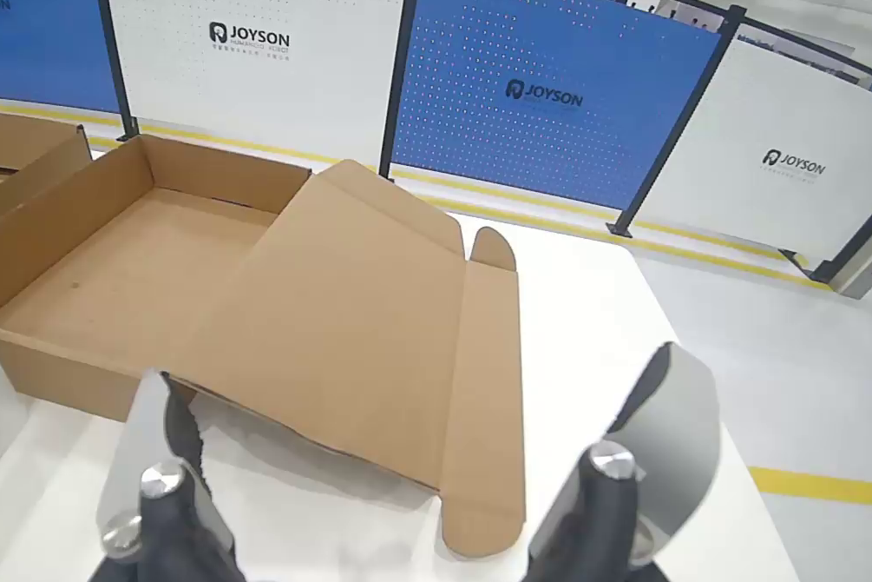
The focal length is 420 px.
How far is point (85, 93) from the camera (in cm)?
220.5
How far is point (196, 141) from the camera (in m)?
2.354
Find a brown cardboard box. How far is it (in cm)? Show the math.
Position in the image: (328, 300)
Opposite edges: (13, 211), (520, 400)
Apparent span = √((520 - 13)² + (400 - 211)²) = 541 px
Physical span ≈ 48.3 cm
Distance from the camera = focal length · physical span / apparent span = 420 · 48.3 / 541 = 37.5 cm
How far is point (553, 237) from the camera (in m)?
0.586
